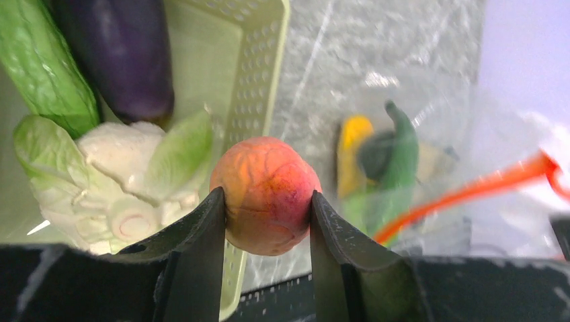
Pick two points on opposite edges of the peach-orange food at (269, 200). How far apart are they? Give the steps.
Physical size ≈ 5.8 cm
Opposite edges: (249, 139), (286, 251)
Size in the image = √((286 − 249)² + (251 − 139)²) = 118 px
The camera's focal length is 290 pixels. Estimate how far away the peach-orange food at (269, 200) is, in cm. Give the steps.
Depth = focal length × physical size / size in the image = 290 × 5.8 / 118 = 14.3 cm
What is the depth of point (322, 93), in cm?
38.4
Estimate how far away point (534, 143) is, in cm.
52.8
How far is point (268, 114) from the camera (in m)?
0.25
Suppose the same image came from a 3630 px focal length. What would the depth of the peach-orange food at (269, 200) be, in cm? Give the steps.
Depth = focal length × physical size / size in the image = 3630 × 5.8 / 118 = 178.4 cm
